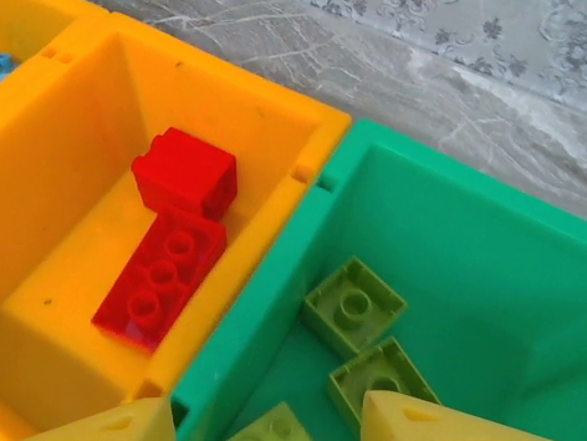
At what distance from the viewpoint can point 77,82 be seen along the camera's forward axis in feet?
0.65

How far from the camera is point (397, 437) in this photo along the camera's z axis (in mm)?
72

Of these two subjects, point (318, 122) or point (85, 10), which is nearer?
point (318, 122)

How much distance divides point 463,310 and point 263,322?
108 mm

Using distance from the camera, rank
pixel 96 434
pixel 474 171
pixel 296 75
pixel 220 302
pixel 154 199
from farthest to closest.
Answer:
1. pixel 296 75
2. pixel 154 199
3. pixel 474 171
4. pixel 220 302
5. pixel 96 434

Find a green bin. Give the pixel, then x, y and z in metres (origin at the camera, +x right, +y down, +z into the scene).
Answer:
[509, 258], at (0.079, 0.014, 0.183)

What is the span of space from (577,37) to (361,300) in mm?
218

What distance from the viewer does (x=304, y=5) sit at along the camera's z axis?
34.9cm

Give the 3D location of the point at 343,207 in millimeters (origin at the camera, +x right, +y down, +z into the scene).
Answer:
(19, -5, 184)

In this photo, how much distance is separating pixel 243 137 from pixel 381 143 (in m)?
0.07

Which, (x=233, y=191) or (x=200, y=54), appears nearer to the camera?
(x=200, y=54)

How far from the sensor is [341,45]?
32.7 cm

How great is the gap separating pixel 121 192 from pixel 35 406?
111 mm

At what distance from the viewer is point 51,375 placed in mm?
202

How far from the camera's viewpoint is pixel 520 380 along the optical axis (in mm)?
208

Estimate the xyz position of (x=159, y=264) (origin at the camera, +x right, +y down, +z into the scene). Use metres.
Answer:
(-0.059, 0.019, 0.209)

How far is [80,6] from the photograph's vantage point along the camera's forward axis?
215 millimetres

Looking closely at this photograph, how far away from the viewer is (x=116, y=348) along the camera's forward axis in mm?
210
